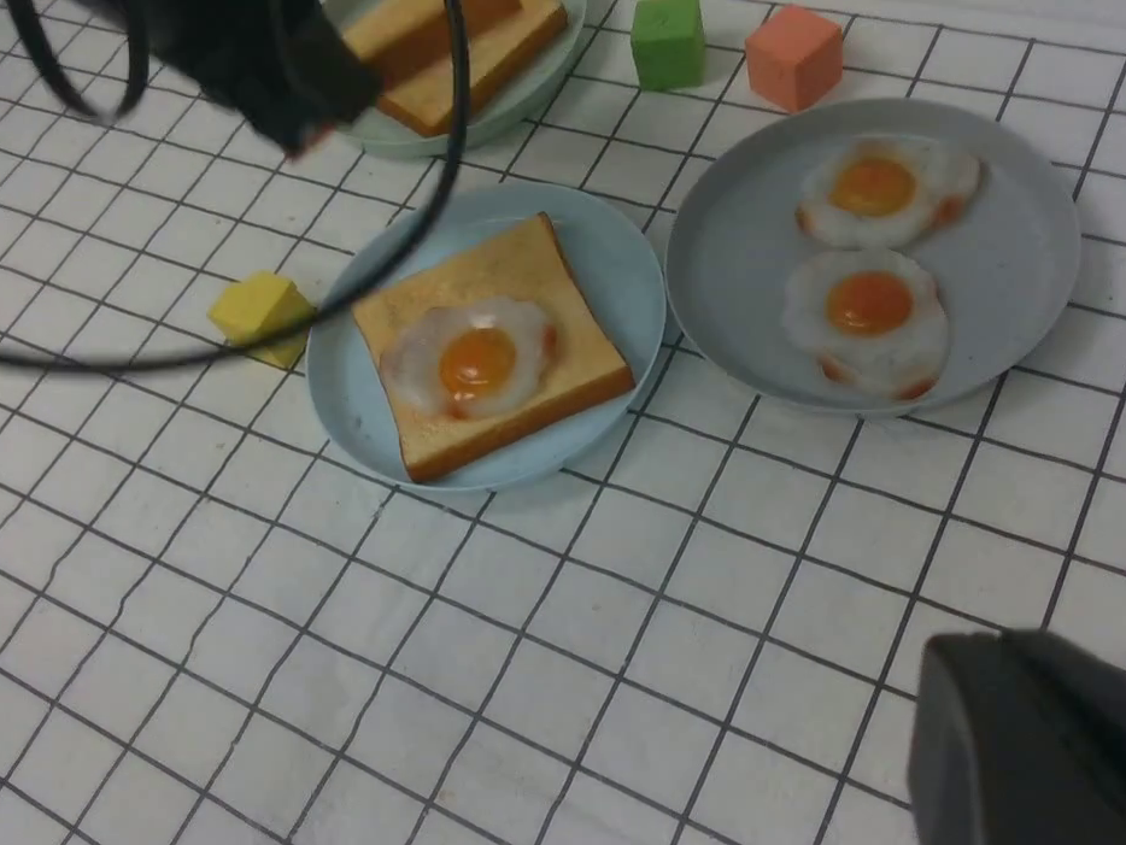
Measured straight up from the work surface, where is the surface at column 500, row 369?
about 2.5 centimetres
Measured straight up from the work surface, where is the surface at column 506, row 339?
about 2.4 centimetres
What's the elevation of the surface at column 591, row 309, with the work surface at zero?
about 1.9 centimetres
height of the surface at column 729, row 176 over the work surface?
about 1.5 centimetres
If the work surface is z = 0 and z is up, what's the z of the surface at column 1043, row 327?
about 1.6 centimetres
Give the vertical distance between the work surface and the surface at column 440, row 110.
about 2.3 centimetres
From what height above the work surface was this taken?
about 43.4 centimetres
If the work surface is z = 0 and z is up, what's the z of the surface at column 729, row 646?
about 0.0 centimetres
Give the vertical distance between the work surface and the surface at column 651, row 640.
about 0.0 centimetres
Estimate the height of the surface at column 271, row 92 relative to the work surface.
about 19.3 centimetres
